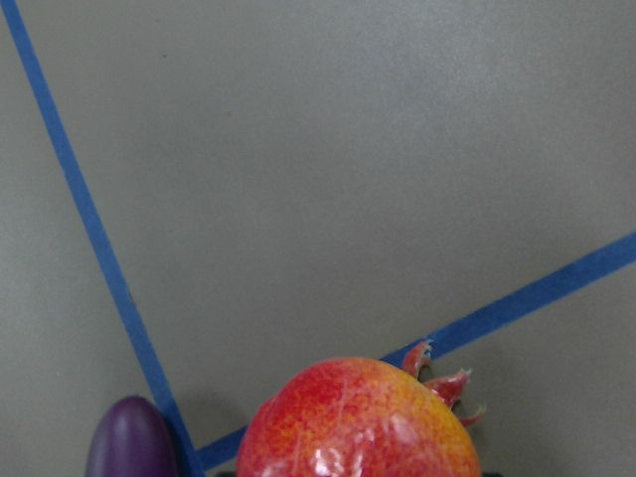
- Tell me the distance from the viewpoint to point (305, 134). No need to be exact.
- Approx. 8 in
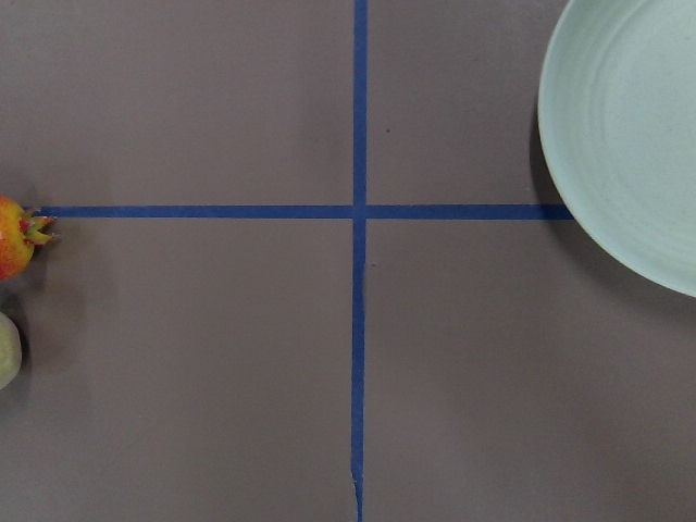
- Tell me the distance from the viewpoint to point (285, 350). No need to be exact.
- Approx. 15 in
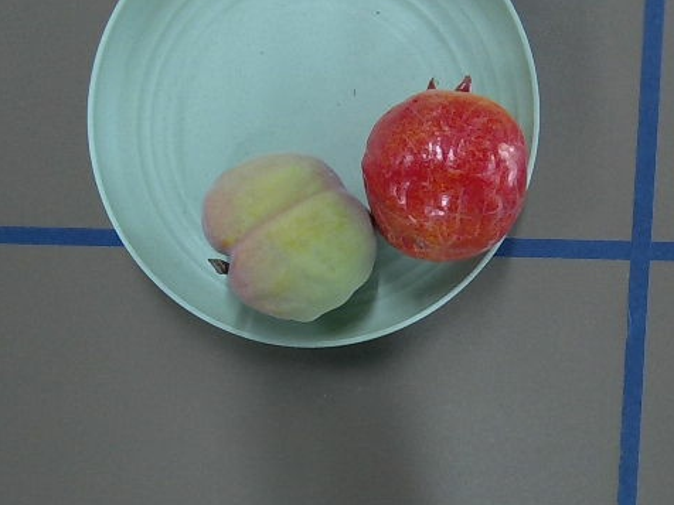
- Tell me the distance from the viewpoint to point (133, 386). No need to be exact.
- Approx. 15 in
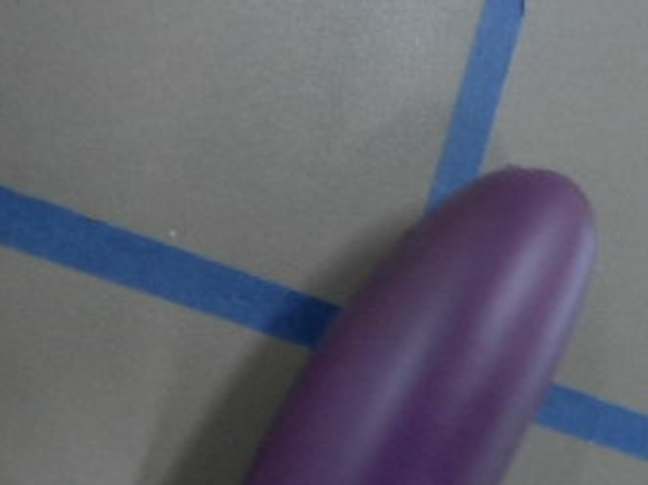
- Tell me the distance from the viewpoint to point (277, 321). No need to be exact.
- Approx. 7 in
